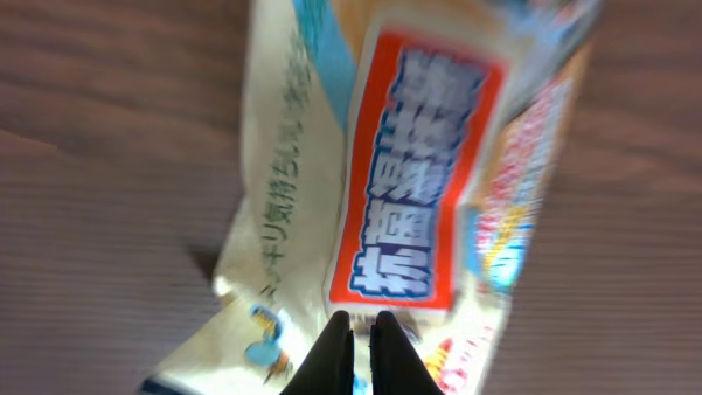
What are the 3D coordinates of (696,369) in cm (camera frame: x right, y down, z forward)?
(17.3, 8.6, 18.5)

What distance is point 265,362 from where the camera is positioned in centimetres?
12.8

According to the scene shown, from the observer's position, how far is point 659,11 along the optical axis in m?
0.158

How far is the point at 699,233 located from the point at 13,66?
302 millimetres

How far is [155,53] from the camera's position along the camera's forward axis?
150mm

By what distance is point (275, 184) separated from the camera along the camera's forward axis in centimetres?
12.4

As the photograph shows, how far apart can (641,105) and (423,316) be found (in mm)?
134

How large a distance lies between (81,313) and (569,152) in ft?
0.733

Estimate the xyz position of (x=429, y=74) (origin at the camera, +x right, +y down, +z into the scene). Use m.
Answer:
(0.024, -0.037, 0.115)

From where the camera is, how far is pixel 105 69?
150 mm

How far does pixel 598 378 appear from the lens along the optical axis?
0.183 meters

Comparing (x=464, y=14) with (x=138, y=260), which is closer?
(x=464, y=14)

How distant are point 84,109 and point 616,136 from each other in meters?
0.223

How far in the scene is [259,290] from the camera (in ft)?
0.418

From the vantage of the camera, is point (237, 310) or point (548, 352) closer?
point (237, 310)

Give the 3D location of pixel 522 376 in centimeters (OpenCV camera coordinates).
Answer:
(8.3, 8.7, 18.1)

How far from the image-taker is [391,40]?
113 mm

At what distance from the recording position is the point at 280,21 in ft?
0.392

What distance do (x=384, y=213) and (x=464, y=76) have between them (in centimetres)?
5.0

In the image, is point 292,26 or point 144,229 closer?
point 292,26

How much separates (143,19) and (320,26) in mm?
81
